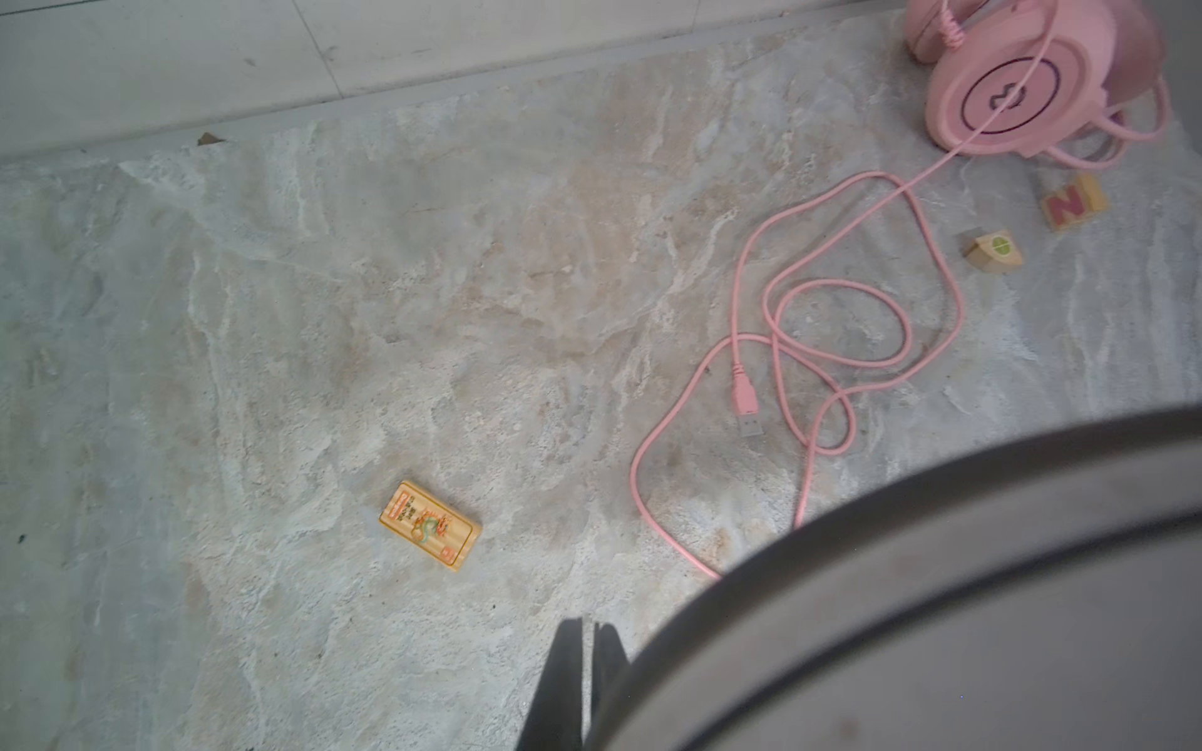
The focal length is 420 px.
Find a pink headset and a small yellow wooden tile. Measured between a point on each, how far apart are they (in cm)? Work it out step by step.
Pink headset: pixel (1083, 100), depth ~ 30.3 cm
Small yellow wooden tile: pixel (419, 517), depth ~ 27.0 cm
Gap in the image plane ~ 53.8 cm
Depth gap = 30.3 - 27.0 = 3.3 cm
Straight-line distance = sqrt(gap in the image plane**2 + depth gap**2) = sqrt(53.8**2 + 3.3**2) = 53.9 cm
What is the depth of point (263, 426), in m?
0.291
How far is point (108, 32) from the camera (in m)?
0.292
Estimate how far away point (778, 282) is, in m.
0.336
